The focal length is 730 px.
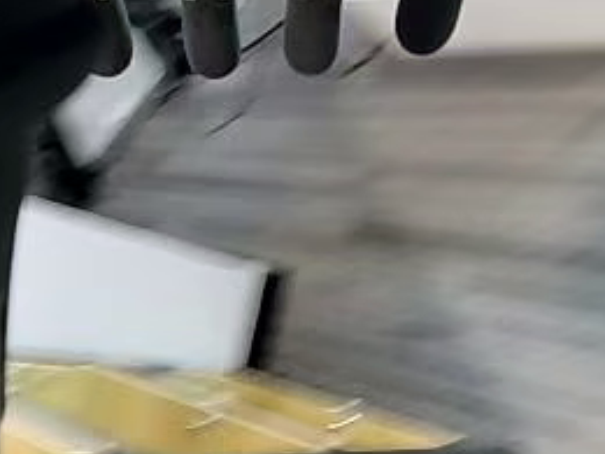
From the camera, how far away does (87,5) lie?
0.195 feet

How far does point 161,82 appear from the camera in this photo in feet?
2.934

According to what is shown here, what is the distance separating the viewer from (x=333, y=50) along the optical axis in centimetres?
19.1

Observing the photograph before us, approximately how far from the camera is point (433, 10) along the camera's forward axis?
0.602 ft
